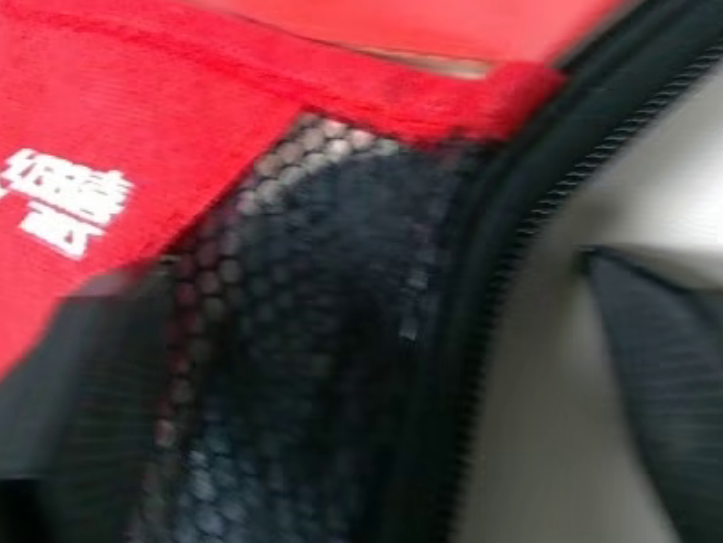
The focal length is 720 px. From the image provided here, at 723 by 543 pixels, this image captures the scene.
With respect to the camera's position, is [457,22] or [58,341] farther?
[457,22]

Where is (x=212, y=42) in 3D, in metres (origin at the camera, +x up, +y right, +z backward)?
(0.037, -0.024, -0.111)

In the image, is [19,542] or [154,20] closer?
[19,542]

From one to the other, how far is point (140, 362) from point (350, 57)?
5.2 cm

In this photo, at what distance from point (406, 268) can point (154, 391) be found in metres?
0.037

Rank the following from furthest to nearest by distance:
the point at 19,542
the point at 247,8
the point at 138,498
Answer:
1. the point at 247,8
2. the point at 138,498
3. the point at 19,542

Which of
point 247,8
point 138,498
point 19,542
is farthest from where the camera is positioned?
point 247,8

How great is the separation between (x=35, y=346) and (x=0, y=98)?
0.252ft

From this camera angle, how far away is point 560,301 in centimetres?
10.7

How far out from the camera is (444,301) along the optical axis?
9.1cm

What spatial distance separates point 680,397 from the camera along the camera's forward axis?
8.2cm

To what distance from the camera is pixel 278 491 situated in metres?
0.094

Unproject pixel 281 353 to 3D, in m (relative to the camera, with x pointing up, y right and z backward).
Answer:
(-0.011, -0.011, -0.097)

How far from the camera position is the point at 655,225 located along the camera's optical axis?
10.5 centimetres

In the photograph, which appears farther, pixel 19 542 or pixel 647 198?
pixel 647 198

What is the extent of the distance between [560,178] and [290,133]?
0.039 meters

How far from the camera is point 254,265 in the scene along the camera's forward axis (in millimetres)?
99

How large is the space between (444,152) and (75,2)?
0.263 ft

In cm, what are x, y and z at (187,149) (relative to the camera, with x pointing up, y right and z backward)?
(1.9, -2.8, -11.0)

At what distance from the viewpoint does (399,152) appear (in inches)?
3.70

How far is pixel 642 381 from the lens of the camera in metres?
0.089

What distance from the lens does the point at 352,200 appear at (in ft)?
0.312

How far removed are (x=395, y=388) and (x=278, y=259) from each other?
2.3 centimetres
